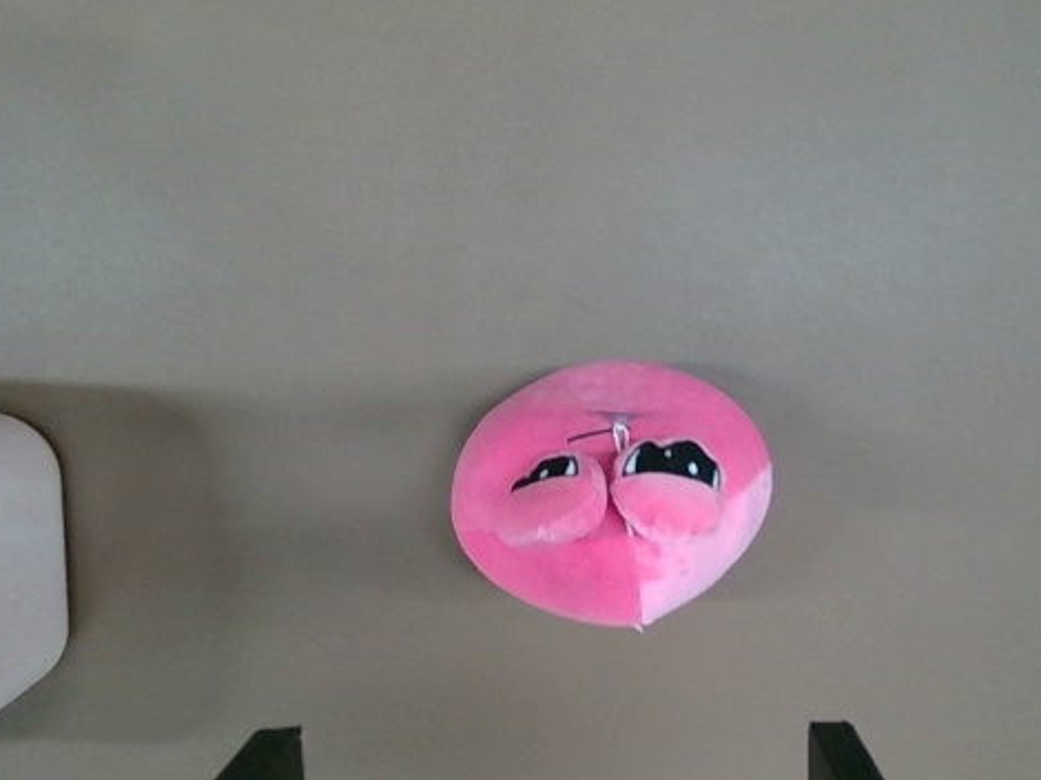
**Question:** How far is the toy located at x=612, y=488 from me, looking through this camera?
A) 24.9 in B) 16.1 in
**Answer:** B) 16.1 in

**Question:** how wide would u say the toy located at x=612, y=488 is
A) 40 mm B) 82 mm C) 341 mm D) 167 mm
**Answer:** D) 167 mm

